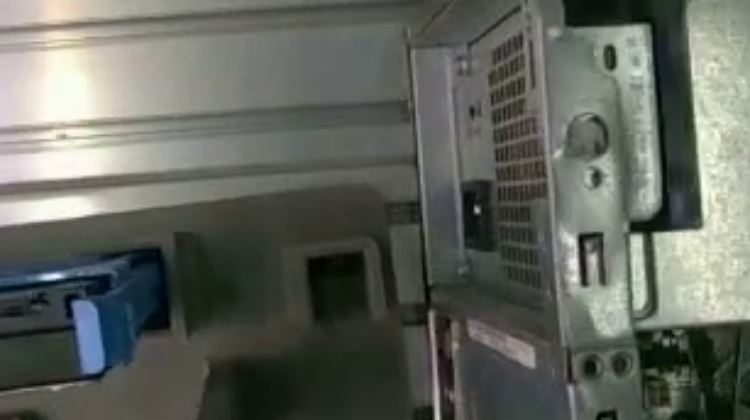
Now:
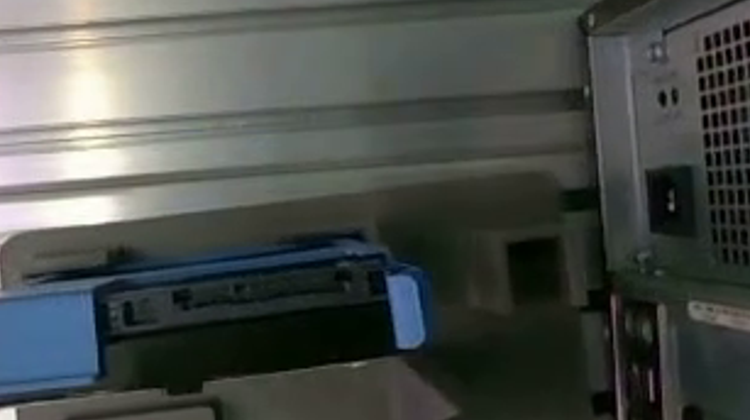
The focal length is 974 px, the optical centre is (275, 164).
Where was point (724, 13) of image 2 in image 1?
[501, 27]
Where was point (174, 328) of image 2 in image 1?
out of view
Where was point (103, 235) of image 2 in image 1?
out of view
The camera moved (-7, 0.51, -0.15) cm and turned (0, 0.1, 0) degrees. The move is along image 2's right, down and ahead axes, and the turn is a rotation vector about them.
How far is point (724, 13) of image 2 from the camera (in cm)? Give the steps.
Same point in image 1: (501, 27)
Lens distortion: small
Corrected for the turn = (501, 27) rotated by (0, -0.1, 0) degrees = (499, 27)
Parallax in x = 499 - 724 = -225 px
Pixels from centre = 499 - 275 = 224 px
Depth = (focal length * move right - pixels from centre * move ahead) / parallax = (974 * (-7) - 224 * (-0.15)) / (-225) = (-6818 - (-33.6)) / (-225) = -6784.4 / (-225) = 30.2 cm
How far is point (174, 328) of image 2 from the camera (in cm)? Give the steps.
Same point in image 1: out of view, so can't triangulate
Estimated depth ≈ 22.2 cm
